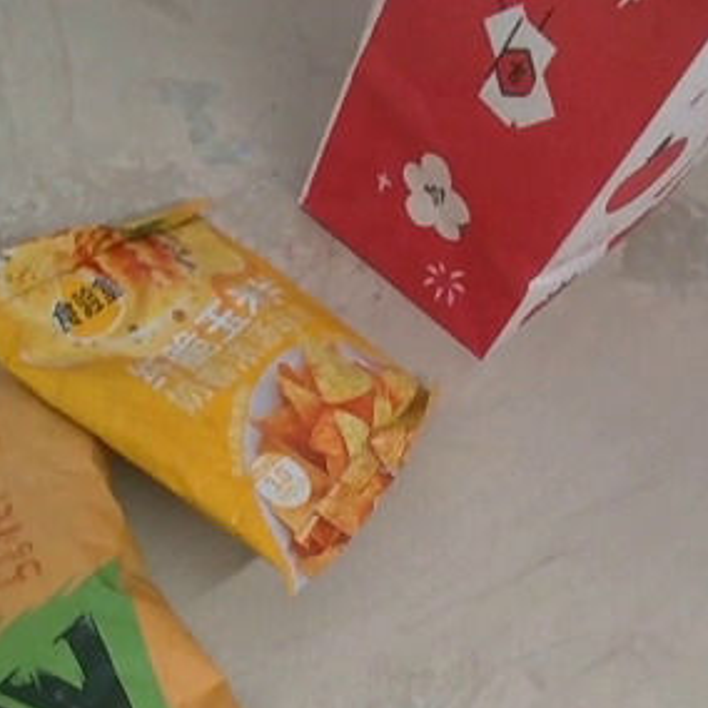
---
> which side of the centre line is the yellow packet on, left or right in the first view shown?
Left.
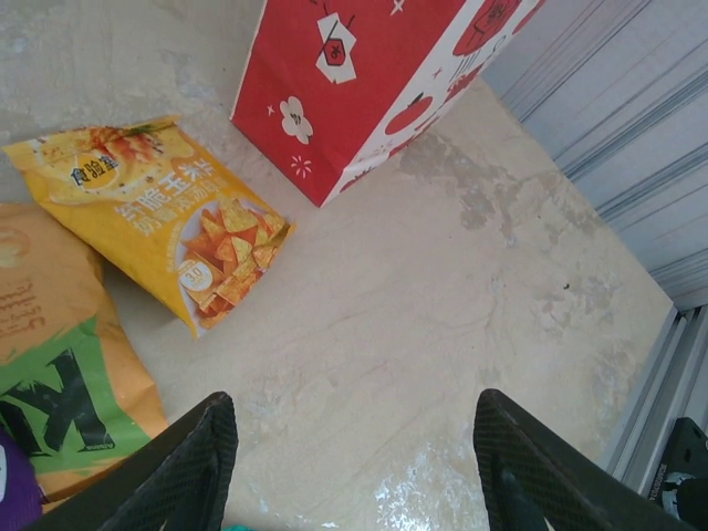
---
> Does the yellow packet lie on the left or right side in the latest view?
Left.
